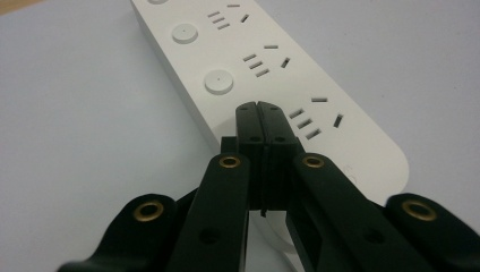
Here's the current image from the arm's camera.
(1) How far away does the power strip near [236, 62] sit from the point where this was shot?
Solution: Around 13.7 centimetres
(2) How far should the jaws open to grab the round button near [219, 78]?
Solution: Around 1.4 centimetres
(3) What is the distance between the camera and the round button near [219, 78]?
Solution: Around 13.0 centimetres
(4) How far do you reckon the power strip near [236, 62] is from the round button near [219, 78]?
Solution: Around 1.5 centimetres
